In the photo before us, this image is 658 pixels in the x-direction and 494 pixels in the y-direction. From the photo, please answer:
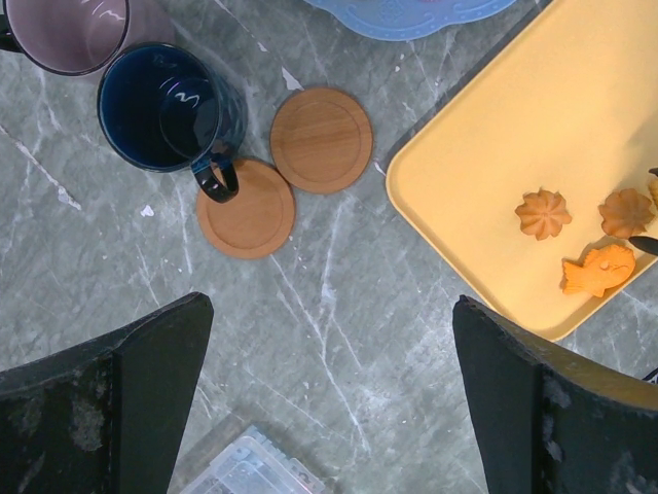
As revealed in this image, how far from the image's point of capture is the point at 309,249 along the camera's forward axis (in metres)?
0.410

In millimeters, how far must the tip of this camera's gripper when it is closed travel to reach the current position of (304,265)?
265

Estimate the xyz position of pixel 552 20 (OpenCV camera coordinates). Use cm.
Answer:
(18.3, -18.6, 35.4)

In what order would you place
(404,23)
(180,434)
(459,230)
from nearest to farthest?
(180,434) → (404,23) → (459,230)

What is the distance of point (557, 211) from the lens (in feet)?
1.226

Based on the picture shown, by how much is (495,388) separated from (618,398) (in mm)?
45

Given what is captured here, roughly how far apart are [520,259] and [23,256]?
47.2cm

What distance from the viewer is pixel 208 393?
1.460ft

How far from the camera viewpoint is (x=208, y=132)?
0.402 metres

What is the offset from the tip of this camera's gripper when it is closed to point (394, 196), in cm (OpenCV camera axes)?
(5.7, -6.3, 23.5)

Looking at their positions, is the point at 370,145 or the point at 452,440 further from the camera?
the point at 452,440

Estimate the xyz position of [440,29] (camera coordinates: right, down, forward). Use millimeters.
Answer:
(94, -182, 367)

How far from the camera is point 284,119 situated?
386 mm

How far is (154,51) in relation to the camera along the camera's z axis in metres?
0.315

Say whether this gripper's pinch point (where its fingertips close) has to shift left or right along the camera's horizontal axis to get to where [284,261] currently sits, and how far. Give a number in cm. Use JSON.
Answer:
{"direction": "left", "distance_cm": 4.1}

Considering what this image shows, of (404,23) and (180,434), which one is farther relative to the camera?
(404,23)

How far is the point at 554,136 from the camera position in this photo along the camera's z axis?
369 mm

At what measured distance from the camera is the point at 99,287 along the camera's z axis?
1.437ft

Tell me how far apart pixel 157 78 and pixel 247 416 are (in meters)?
0.319

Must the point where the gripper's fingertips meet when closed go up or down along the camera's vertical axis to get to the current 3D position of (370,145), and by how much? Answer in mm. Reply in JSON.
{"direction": "up", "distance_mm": 106}

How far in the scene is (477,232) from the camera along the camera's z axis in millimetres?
389

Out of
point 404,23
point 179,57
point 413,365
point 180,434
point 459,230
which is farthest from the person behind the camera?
point 413,365

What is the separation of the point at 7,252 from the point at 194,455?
0.273 meters

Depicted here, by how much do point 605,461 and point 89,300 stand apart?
0.469 m

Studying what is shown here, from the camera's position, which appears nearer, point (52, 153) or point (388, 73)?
point (388, 73)

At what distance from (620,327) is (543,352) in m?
0.377

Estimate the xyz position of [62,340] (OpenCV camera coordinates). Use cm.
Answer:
(-26.7, 9.3, 45.2)
